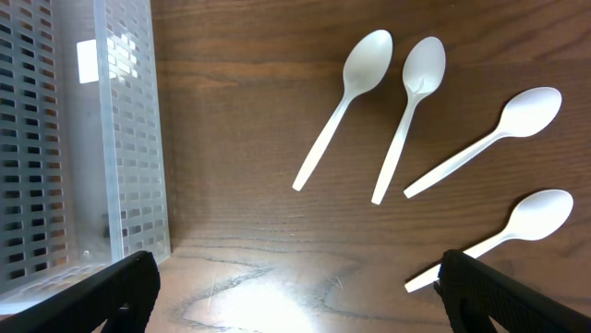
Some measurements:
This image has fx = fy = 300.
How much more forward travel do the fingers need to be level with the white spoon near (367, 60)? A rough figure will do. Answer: 22 centimeters.
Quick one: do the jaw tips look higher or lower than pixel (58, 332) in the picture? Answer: Higher.
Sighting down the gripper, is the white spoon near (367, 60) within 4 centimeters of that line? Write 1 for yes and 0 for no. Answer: 0
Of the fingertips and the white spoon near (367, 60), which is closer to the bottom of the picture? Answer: The fingertips.
